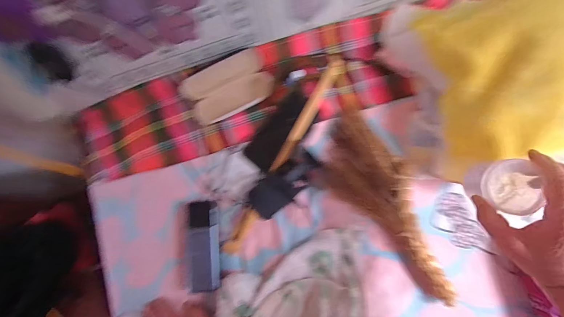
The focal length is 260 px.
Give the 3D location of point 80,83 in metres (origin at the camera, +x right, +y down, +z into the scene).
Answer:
(-0.347, -0.130, 0.445)

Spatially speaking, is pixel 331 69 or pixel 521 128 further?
pixel 331 69

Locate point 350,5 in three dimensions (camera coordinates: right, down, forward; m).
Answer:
(0.124, -0.278, 0.473)

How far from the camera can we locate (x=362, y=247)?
466 mm

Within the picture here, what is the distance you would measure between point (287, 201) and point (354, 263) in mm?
162

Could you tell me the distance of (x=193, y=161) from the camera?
20.24 inches

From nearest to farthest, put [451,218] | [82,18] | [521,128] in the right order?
[82,18]
[521,128]
[451,218]

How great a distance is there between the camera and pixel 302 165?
0.50 m

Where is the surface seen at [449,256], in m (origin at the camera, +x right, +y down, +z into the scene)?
(0.305, 0.178, 0.472)

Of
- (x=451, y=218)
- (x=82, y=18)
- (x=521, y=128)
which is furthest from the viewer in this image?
(x=451, y=218)

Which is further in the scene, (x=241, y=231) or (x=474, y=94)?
(x=241, y=231)

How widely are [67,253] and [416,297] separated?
105.9 cm

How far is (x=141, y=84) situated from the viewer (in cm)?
50.3

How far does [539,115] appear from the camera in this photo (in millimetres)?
367

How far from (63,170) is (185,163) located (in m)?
0.60

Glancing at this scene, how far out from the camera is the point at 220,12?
0.41 m

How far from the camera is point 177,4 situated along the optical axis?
14.58 inches

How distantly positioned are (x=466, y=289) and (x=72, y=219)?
112.6cm

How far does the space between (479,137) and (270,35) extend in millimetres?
393

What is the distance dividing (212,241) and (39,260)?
2.265 feet

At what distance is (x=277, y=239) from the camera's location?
49.1cm

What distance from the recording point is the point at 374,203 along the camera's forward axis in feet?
1.55

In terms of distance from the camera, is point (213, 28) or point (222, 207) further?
point (222, 207)
